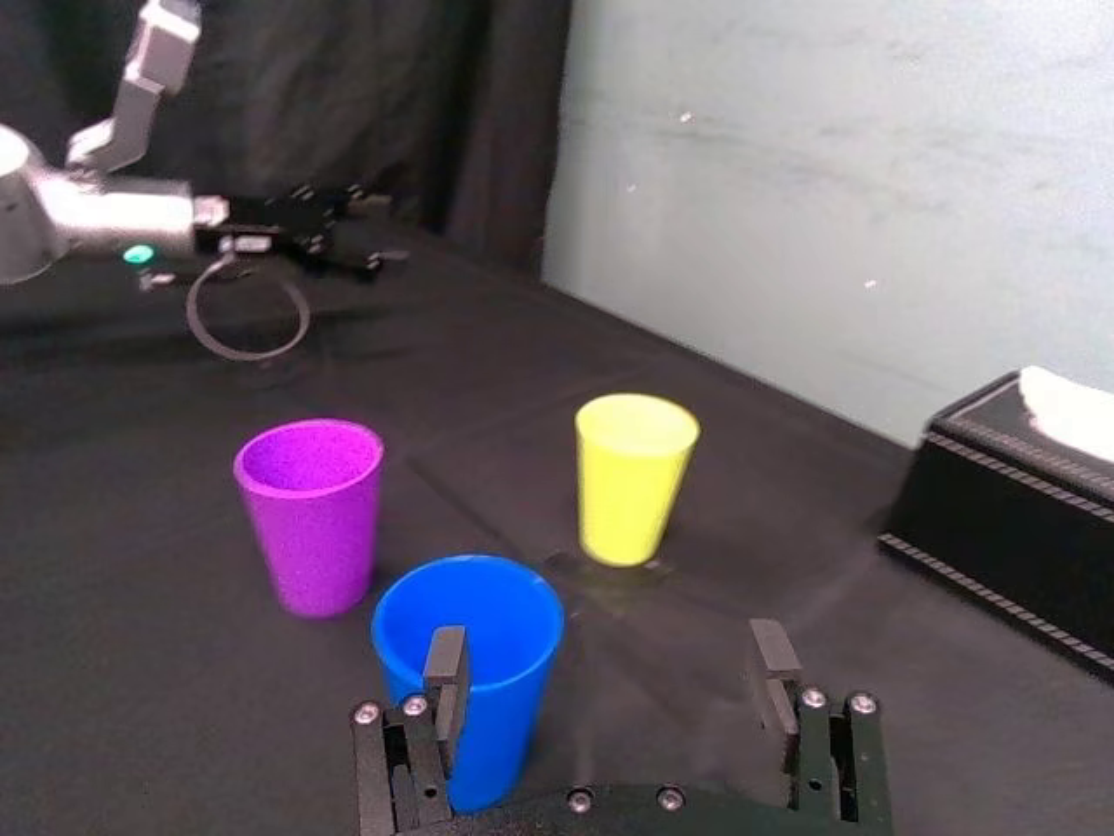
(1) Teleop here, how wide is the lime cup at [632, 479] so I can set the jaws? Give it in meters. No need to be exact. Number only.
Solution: 0.06
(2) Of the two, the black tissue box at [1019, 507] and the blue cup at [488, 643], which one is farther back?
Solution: black tissue box
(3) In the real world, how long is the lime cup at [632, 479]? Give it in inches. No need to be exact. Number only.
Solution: 4
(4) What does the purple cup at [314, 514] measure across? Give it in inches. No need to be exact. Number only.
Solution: 2
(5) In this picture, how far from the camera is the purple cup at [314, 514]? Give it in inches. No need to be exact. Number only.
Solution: 12
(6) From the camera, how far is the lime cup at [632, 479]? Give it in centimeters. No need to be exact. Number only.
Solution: 35
